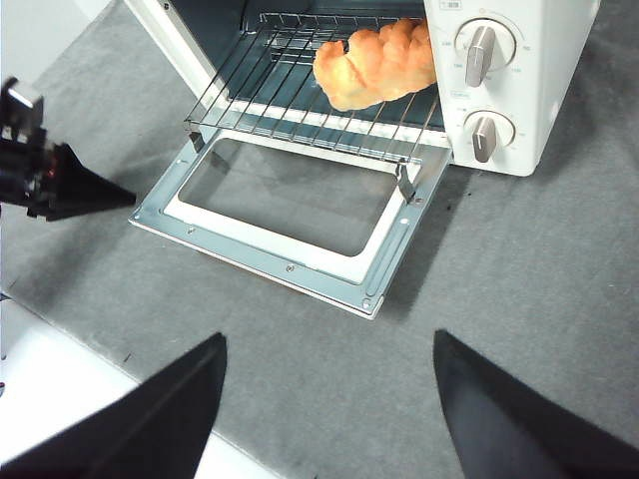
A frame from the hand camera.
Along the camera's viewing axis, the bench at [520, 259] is 36 cm out.
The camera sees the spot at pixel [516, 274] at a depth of 35 cm.
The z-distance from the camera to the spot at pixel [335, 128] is 45 cm.
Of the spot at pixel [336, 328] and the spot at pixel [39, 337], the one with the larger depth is the spot at pixel [39, 337].
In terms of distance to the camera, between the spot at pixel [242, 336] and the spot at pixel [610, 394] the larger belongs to the spot at pixel [242, 336].
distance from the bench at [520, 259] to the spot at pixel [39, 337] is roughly 48 cm
